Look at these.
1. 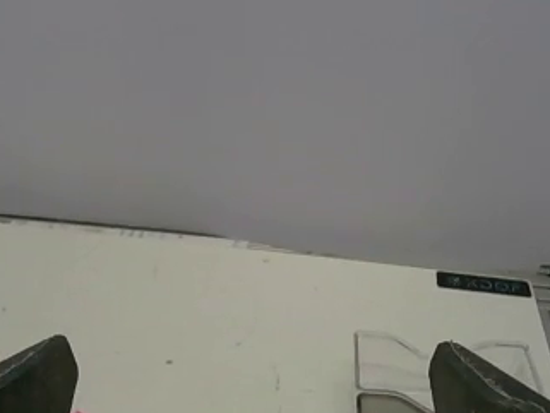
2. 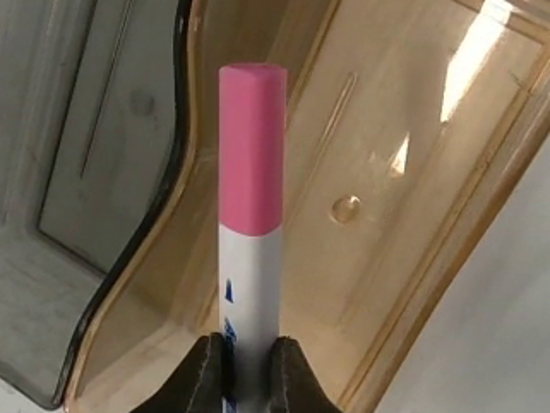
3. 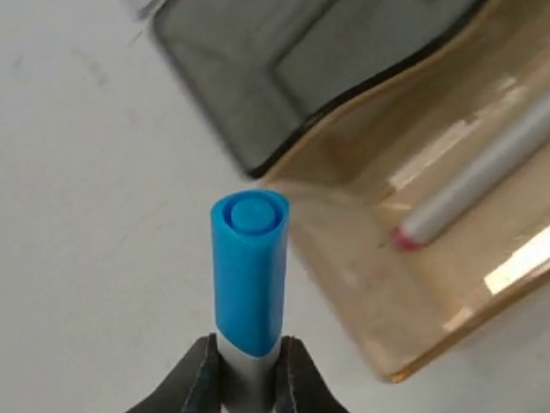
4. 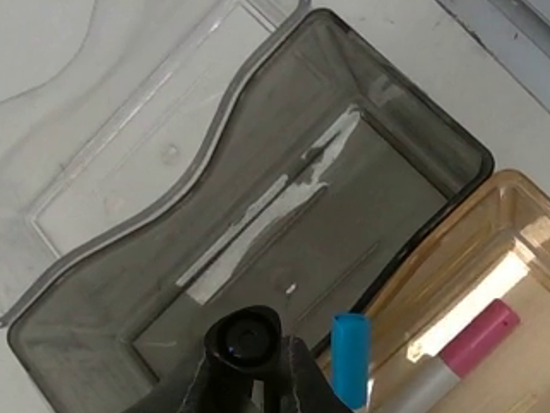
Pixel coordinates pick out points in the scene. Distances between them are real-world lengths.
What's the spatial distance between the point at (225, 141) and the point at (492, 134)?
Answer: 0.103 m
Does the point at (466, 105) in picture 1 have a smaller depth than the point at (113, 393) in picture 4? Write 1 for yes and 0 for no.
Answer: 0
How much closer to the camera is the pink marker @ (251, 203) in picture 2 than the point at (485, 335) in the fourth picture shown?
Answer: 0.106 m
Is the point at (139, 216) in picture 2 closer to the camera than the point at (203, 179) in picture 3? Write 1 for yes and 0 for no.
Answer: 1
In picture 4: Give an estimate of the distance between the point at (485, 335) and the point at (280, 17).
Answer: 0.162 m
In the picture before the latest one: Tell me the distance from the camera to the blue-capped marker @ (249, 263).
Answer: 0.112 m
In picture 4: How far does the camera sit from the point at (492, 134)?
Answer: 0.262 m
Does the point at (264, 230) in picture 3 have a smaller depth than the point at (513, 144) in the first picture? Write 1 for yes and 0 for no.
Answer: 1
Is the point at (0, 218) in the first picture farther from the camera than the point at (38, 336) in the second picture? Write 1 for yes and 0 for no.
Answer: 1
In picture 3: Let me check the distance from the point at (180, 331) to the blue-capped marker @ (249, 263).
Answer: 0.223 m
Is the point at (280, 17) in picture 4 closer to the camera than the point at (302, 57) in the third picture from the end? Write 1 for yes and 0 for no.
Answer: 0
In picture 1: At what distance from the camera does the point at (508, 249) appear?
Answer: 0.844 m
